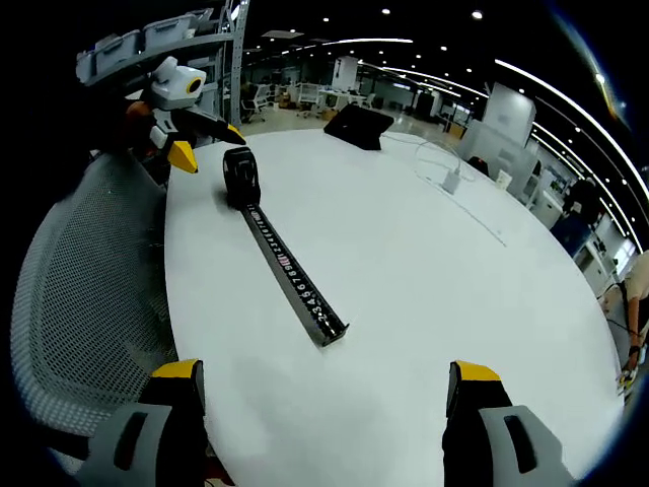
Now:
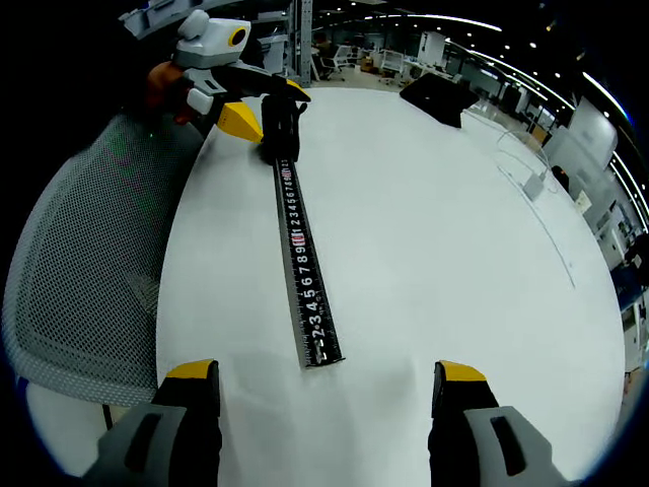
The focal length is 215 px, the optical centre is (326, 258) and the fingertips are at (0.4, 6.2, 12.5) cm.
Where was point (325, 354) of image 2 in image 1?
[333, 330]
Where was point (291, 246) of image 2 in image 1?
[281, 266]
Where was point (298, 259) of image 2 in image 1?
[289, 273]
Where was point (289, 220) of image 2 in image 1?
[272, 248]
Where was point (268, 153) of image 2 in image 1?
[233, 199]
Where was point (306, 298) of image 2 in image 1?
[305, 297]
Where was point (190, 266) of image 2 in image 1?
[190, 295]
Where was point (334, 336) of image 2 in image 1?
[334, 315]
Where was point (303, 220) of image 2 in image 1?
[283, 247]
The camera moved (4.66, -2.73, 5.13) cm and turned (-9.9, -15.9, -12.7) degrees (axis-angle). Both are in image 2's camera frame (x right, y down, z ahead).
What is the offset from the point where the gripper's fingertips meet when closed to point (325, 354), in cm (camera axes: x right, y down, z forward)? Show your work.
In image 1: (333, 330)
Lens distortion: small
Corrected for the turn = (333, 330) rotated by (9.9, 15.9, 12.7) degrees = (381, 299)
Disparity in x = 381 - 325 = 56 px
Pixels from centre = 381 - 326 = 55 px
Depth = (focal length · move right - pixels from centre · move ahead) / disparity = (215 · 4.66 - 55 · 5.13) / 56 = (1001.9 - 282.15) / 56 = 719.75 / 56 = 12.9 cm
Right of the camera ≈ 0.0 cm
Down from the camera ≈ 6.1 cm
From the fingertips = (right, down, depth) - fingertips = (0.0, 6.1, 12.9) - (0.4, 6.2, 12.5) = (-0.4, -0.1, 0.4) cm
If I closed now, would that point be between the fingertips? yes
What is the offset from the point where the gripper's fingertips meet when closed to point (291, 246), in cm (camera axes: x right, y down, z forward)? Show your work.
In image 1: (281, 266)
Lens distortion: small
Corrected for the turn = (281, 266) rotated by (9.9, 15.9, 12.7) degrees = (344, 225)
Disparity in x = 344 - 291 = 53 px
Pixels from centre = 344 - 326 = 18 px
Depth = (focal length · move right - pixels from centre · move ahead) / disparity = (215 · 4.66 - 18 · 5.13) / 53 = (1001.9 - 92.34) / 53 = 909.56 / 53 = 17.2 cm
Right of the camera = (x - centre x) · depth / focal length = (291 - 326) · 17.2 / 215 = -2.8 cm
Down from the camera = (y - centre y) · depth / focal length = (246 - 258) · 17.2 / 215 = -1.0 cm
From the fingertips = (right, down, depth) - fingertips = (-2.8, -1.0, 17.2) - (0.4, 6.2, 12.5) = (-3.2, -7.2, 4.7) cm
If I closed now, would that point be between the fingertips? no
